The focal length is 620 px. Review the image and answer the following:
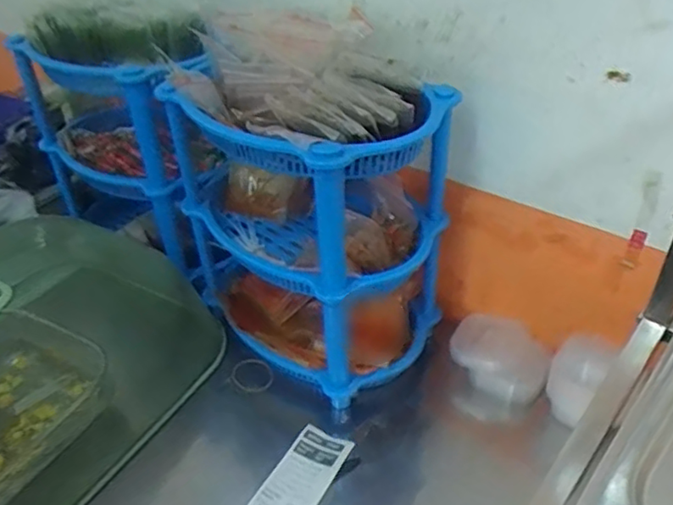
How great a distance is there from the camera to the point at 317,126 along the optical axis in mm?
497

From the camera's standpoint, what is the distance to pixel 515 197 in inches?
24.53

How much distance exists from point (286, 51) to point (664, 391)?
430 millimetres

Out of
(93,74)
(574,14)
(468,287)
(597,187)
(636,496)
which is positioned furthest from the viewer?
(468,287)

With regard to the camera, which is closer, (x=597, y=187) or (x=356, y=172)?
(x=356, y=172)

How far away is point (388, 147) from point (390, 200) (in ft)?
0.396

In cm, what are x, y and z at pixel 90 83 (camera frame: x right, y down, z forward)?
(-26.9, -18.5, 67.3)

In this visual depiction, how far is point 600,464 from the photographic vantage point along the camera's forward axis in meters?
0.339

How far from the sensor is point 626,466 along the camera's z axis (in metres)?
0.334

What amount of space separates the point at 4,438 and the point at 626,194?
677 millimetres

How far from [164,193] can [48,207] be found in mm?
278

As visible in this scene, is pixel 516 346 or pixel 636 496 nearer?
pixel 636 496

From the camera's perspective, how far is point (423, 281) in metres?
0.707

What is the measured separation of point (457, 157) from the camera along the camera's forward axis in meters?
0.644

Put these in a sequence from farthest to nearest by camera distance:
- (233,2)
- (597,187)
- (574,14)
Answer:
(233,2) > (597,187) > (574,14)

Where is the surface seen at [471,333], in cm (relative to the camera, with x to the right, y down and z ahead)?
(15.2, 9.1, 70.3)

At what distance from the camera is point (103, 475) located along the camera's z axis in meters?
0.620

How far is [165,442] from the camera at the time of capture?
0.667 meters

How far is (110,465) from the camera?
0.630 metres

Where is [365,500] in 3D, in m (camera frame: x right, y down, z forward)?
(0.036, 0.308, 0.769)

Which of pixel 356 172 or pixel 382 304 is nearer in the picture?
pixel 356 172

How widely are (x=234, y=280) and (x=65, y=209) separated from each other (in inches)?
12.39

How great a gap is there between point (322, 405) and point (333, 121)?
368 mm
